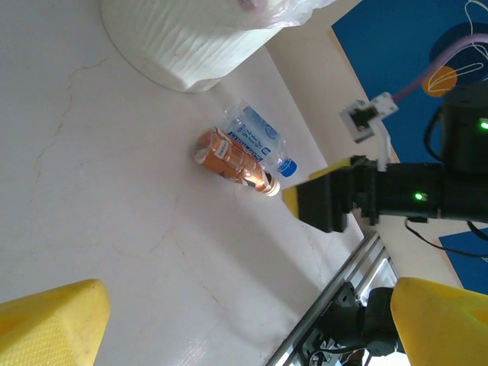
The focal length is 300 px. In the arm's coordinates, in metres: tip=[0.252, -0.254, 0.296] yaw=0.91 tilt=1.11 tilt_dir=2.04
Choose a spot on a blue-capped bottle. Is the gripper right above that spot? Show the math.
Blue-capped bottle: pixel (245, 125)
Where the gripper would land: (61, 327)
Offset right in the image ~ 0.180 m
Offset up in the image ~ 0.296 m
Image right, in the arm's axes = (cos(yaw), sin(yaw)) = (cos(0.91), sin(0.91)) = (0.614, 0.790)
Image up, in the arm's axes = (-sin(yaw), cos(yaw)) = (-0.790, 0.614)
Move = offset right * image right + offset up * image up = 0.180 * (0.614, 0.790) + 0.296 * (-0.790, 0.614) = (-0.123, 0.324) m
Goal = tip + move = (0.252, -0.254) + (-0.123, 0.324) = (0.129, 0.070) m
Distance to move = sqrt((-0.123)**2 + 0.324**2) = 0.347 m
Lined up (within 0.02 m)? 0.347 >= 0.02, so no
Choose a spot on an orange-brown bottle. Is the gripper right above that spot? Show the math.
Orange-brown bottle: pixel (217, 152)
Where the gripper would land: (61, 327)
Offset right in the image ~ 0.131 m
Offset up in the image ~ 0.224 m
Image right, in the arm's axes = (cos(yaw), sin(yaw)) = (cos(0.91), sin(0.91)) = (0.614, 0.790)
Image up, in the arm's axes = (-sin(yaw), cos(yaw)) = (-0.790, 0.614)
Move = offset right * image right + offset up * image up = 0.131 * (0.614, 0.790) + 0.224 * (-0.790, 0.614) = (-0.097, 0.241) m
Goal = tip + move = (0.252, -0.254) + (-0.097, 0.241) = (0.155, -0.013) m
Distance to move = sqrt((-0.097)**2 + 0.241**2) = 0.260 m
Lined up (within 0.02 m)? 0.260 >= 0.02, so no
